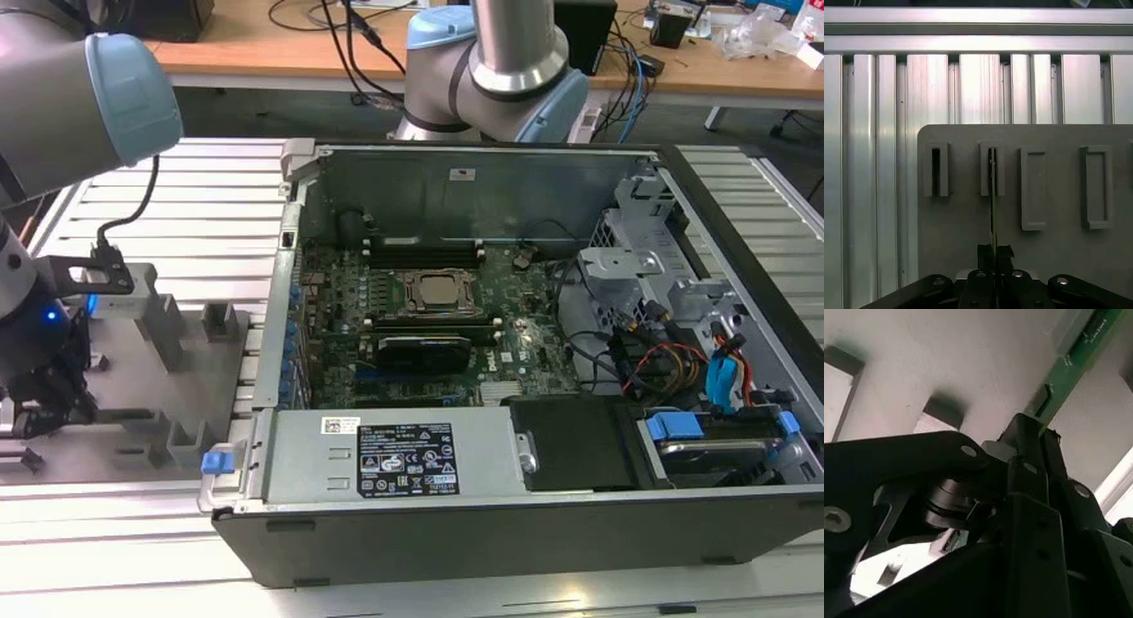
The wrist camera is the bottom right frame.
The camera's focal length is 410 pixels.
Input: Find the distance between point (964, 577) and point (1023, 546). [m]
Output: Looks like 0.014 m.
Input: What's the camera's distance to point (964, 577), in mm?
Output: 80 mm.
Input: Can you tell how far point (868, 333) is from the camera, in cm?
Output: 16.5 cm, roughly.
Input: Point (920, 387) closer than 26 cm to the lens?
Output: Yes.
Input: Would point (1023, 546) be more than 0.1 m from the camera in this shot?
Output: No.
